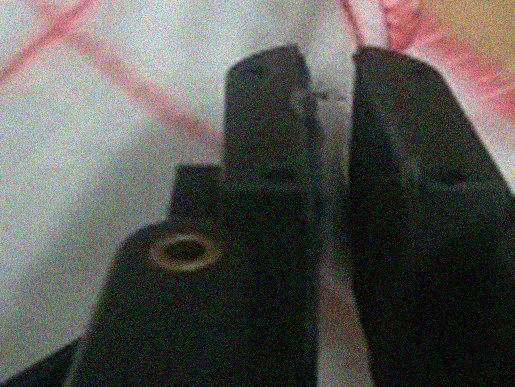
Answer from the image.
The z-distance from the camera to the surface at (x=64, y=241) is 117 mm.
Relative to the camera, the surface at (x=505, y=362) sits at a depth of 69 mm.
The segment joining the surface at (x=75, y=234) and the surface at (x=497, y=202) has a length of 62 mm.
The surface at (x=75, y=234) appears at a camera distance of 117 mm.
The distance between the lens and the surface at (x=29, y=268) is 115 mm.
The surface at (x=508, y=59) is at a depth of 143 mm.
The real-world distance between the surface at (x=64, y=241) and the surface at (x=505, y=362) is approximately 67 mm.
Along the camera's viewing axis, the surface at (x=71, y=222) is 118 mm out.
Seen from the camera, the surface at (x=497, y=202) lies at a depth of 77 mm.
